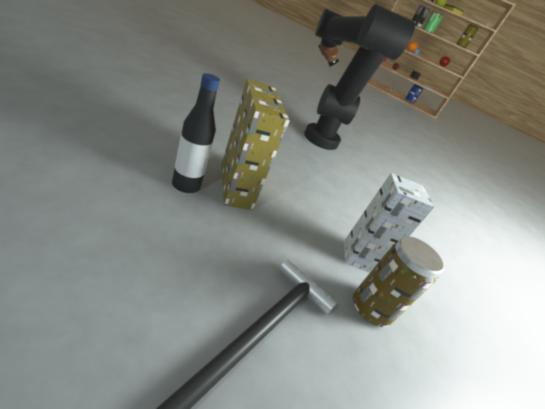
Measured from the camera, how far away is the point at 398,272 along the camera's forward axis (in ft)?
1.577

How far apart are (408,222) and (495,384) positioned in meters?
0.309

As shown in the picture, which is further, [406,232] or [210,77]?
[406,232]

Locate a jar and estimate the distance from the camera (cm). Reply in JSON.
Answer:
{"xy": [397, 281], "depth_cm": 48.5}

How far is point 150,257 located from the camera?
495 millimetres

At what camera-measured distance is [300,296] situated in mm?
509

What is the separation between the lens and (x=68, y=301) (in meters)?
0.402

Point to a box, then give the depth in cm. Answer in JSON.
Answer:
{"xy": [252, 144], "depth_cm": 57.3}

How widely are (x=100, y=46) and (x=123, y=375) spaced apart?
1.103 meters

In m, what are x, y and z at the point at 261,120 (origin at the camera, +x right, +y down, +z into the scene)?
(-0.018, -0.144, 0.545)

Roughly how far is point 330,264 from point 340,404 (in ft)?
0.842

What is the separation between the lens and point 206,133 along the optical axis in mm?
570

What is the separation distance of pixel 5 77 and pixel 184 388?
82.2 centimetres

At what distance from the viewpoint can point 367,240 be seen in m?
0.605

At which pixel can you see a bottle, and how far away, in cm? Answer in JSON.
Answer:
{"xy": [196, 138], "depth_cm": 57.0}

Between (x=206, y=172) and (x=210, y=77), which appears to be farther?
(x=206, y=172)

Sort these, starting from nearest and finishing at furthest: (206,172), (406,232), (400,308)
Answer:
(400,308) < (406,232) < (206,172)

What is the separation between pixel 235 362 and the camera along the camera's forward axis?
1.300 ft

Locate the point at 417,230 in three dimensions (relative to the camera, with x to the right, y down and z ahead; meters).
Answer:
(0.394, 0.071, 0.858)

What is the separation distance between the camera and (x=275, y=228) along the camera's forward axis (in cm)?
65.7
